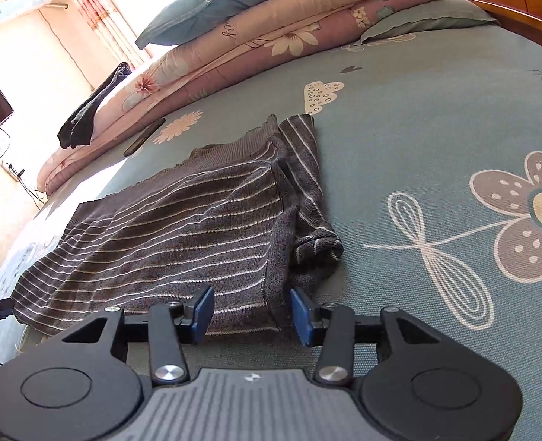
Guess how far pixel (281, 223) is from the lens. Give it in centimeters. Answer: 20.7 centimeters
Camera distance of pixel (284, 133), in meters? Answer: 0.323 meters
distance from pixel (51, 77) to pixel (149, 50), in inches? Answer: 37.1 inches
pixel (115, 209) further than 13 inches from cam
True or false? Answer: true
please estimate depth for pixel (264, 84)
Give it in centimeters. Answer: 59.3 centimeters
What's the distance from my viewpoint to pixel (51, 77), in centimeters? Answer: 158.4 centimeters
